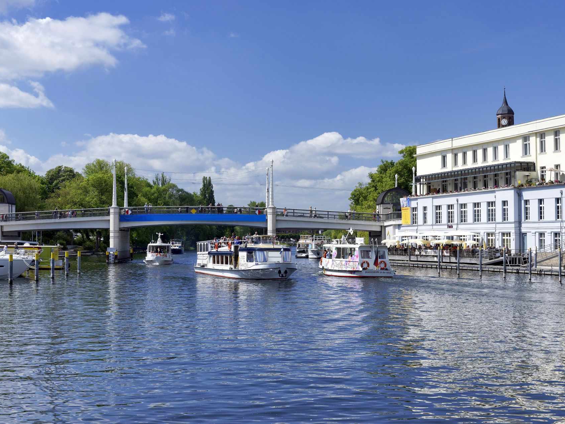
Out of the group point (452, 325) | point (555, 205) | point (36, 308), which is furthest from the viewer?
point (555, 205)

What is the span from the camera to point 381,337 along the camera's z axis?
95.0 ft

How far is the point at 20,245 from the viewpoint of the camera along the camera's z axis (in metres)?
75.0

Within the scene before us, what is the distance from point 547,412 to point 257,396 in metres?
8.04

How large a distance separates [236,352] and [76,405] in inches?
324

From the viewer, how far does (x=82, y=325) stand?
3290 centimetres

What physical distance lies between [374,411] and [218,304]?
2583cm

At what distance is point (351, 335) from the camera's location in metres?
29.5

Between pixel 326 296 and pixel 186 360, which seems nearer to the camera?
pixel 186 360

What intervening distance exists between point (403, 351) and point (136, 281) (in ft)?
141

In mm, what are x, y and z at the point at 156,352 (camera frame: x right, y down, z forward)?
(-5012, 5563, 25591)

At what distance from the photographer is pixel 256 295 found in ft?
157

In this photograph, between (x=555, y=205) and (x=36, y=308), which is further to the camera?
(x=555, y=205)

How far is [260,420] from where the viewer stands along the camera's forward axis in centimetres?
1666

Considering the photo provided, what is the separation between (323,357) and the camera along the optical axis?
24241mm

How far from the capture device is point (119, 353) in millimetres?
25443

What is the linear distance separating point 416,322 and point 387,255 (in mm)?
29638

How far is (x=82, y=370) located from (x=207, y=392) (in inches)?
220

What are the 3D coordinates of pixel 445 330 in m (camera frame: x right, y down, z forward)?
(7.78, 5.67, 30.75)

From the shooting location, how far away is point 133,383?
2064 centimetres

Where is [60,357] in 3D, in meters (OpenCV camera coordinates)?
(-8.42, 5.53, 24.53)

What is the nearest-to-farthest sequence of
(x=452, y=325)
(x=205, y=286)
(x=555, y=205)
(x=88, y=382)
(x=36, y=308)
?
(x=88, y=382), (x=452, y=325), (x=36, y=308), (x=205, y=286), (x=555, y=205)
